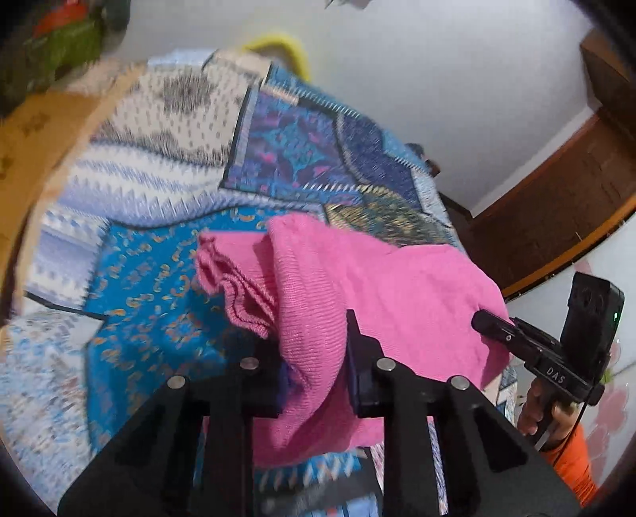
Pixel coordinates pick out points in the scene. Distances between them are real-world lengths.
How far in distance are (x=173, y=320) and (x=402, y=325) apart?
172 millimetres

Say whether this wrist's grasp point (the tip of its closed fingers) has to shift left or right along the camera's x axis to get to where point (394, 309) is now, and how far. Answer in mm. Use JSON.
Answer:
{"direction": "right", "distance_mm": 50}

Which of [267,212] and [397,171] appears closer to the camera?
[267,212]

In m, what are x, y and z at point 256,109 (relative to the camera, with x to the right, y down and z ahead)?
(-0.110, -0.256, 0.359)

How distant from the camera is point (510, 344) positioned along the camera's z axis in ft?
0.472

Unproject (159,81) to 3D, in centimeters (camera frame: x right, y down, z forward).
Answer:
(-27.8, -30.5, 27.2)

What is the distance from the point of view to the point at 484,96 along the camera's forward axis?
103.0cm

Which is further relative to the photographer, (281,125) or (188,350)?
(281,125)

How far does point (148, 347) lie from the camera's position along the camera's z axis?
144 mm

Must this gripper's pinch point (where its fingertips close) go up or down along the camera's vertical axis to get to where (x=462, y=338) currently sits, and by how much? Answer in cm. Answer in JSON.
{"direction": "down", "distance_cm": 3.4}

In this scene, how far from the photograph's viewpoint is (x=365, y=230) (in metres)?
0.284

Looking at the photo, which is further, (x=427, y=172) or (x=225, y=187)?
(x=427, y=172)

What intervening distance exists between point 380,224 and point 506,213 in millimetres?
2149

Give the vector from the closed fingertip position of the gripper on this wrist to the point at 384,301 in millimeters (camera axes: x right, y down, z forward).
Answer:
(43, -6, 23)

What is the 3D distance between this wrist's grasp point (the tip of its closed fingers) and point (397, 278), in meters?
0.071

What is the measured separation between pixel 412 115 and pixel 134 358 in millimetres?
1613

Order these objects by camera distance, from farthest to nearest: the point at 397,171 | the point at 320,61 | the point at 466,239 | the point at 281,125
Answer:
1. the point at 466,239
2. the point at 320,61
3. the point at 397,171
4. the point at 281,125

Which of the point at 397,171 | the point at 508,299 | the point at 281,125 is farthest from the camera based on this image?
the point at 508,299

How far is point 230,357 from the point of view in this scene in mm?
151

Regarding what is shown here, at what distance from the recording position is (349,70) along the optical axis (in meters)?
0.984

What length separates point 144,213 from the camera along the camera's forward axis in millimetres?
235

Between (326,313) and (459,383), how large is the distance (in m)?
0.057

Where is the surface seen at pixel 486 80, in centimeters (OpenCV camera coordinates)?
(102.5, -108.1, 92.3)

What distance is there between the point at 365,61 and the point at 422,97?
0.413m

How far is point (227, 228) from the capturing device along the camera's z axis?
0.224 metres

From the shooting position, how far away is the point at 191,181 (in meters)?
0.284

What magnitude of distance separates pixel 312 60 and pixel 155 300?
126.1cm
